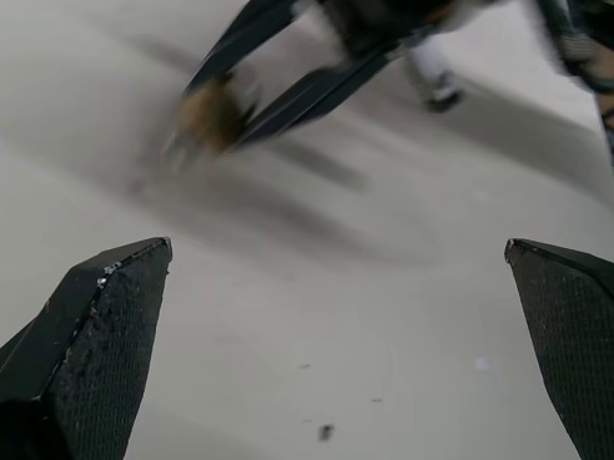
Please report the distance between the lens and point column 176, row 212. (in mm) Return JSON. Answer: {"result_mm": 167}
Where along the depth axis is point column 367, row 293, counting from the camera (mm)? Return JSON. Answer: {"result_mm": 178}
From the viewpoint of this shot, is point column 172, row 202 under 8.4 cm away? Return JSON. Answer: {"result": false}
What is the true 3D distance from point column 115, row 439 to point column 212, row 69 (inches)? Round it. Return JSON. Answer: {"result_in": 5}
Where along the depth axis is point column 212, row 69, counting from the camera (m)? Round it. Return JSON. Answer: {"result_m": 0.17}
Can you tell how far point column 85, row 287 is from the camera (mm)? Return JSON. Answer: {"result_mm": 70}
